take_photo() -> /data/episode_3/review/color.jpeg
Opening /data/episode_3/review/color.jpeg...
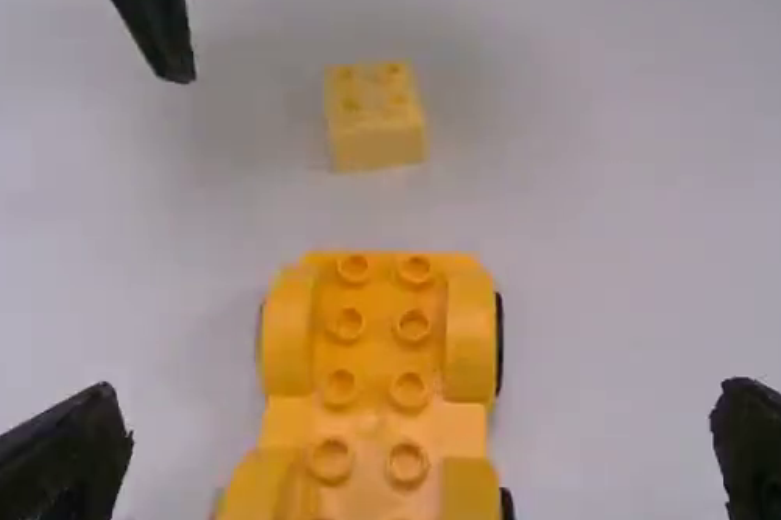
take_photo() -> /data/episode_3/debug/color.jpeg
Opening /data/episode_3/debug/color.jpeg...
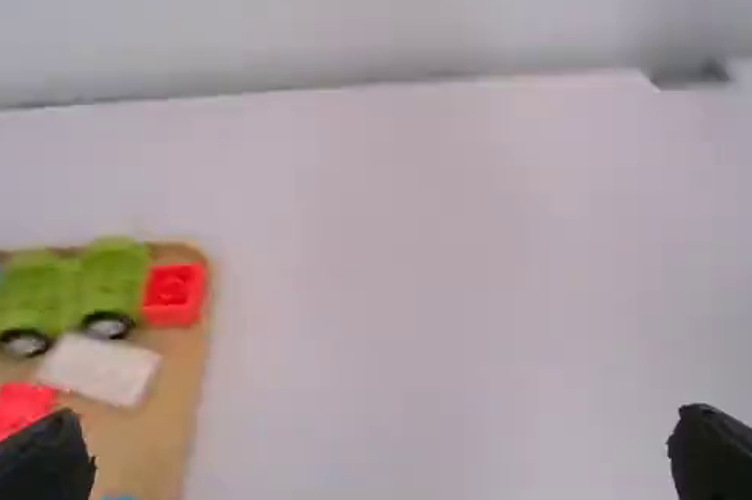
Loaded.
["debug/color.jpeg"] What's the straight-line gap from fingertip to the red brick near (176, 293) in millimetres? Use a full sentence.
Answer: The gap between the jaw tips and the red brick near (176, 293) is about 292 millimeters.
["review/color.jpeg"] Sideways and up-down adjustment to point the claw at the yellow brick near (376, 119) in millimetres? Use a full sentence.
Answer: The sideways and vertical offset from the gripper's axis to the yellow brick near (376, 119) is 15 millimeters to the left and 6 millimeters up.
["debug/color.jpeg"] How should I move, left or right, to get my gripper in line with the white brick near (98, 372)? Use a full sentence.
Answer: In the photo, the white brick near (98, 372) is found to the left of the gripper.
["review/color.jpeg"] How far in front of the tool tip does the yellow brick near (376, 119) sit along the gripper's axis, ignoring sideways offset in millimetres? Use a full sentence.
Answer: The approach depth from the fingertips to the yellow brick near (376, 119) is about 124 millimeters.
